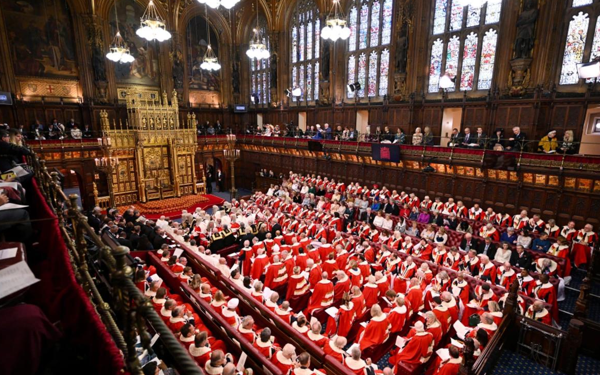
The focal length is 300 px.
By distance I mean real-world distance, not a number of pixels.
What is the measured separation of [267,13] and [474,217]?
22.6 m

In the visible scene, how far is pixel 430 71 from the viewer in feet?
55.6

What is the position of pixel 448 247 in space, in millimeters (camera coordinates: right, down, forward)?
(5319, 2135, 10657)

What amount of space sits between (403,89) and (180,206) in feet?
50.9

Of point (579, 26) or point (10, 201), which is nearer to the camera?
point (10, 201)

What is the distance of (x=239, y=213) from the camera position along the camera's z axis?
44.2 feet

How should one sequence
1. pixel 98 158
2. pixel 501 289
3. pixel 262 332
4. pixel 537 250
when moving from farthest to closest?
1. pixel 98 158
2. pixel 537 250
3. pixel 501 289
4. pixel 262 332

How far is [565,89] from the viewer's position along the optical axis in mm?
12715

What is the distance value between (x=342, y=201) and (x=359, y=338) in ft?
29.6

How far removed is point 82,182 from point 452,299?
21.3 meters

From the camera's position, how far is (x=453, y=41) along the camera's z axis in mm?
16143

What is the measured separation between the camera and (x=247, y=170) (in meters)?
25.3

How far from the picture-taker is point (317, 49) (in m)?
23.3

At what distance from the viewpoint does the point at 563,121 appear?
12811mm

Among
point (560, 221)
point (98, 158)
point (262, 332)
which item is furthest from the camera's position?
point (98, 158)

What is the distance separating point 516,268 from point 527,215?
16.6 feet

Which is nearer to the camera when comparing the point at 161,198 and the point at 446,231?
the point at 446,231

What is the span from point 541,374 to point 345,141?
13653 millimetres

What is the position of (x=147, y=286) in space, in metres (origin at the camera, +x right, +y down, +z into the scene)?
(-3.51, 2.28, 7.00)

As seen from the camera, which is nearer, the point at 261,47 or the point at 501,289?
the point at 501,289

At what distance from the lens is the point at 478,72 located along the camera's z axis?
50.4 ft

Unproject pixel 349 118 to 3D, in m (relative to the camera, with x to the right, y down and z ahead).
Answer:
(3.47, -4.85, 20.78)

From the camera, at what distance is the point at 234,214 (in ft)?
41.6
